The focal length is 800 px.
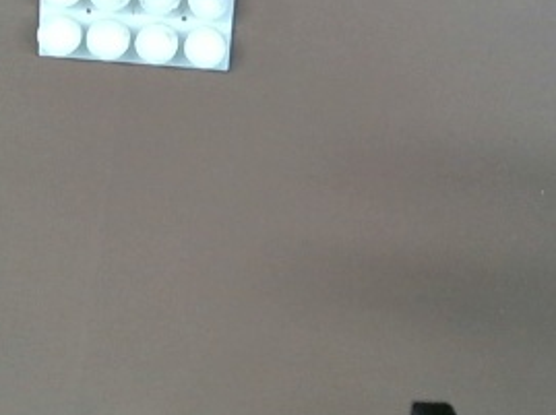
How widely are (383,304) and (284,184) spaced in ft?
0.378

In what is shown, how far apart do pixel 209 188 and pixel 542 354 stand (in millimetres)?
273

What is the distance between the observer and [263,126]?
54.4 centimetres

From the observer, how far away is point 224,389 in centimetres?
60.6

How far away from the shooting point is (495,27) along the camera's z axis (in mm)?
529

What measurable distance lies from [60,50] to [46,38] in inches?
0.48

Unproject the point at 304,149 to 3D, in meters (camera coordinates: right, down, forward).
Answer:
(0.018, -0.041, 0.551)

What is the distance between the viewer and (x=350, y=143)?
0.550m

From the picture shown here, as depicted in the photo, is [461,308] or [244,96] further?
[461,308]

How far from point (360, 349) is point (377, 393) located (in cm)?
3.8

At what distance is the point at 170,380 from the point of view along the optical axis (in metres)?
0.602

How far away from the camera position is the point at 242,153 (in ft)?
1.805

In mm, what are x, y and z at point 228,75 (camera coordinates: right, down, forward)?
(-34, -89, 532)

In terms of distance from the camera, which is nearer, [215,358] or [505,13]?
[505,13]

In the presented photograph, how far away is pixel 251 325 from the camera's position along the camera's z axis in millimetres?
591

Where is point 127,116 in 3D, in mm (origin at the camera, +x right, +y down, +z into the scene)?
(-103, -62, 538)

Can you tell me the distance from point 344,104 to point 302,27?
0.194ft

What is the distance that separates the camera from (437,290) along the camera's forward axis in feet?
1.928

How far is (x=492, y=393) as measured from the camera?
0.615 metres

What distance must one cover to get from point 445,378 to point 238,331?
0.514 feet
